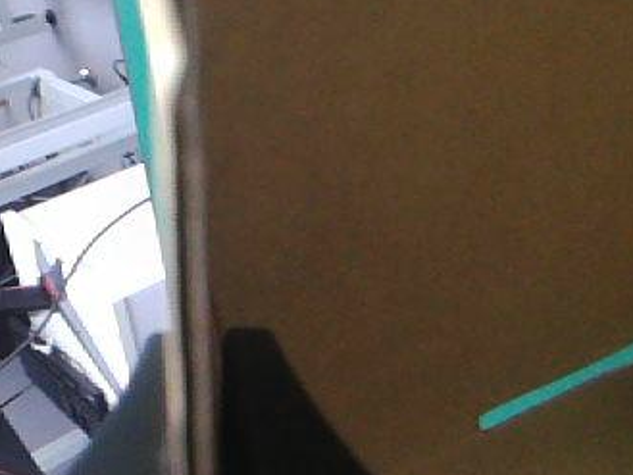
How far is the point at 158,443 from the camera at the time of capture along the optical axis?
89mm

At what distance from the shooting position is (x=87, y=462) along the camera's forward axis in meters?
0.086

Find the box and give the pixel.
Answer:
[462, 81]

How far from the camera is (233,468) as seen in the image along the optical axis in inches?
3.78

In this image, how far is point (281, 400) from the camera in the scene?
0.323 feet

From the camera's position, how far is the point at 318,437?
0.092 meters

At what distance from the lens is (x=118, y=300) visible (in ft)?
7.719

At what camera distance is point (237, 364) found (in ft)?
0.348

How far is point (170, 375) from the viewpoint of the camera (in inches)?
3.99
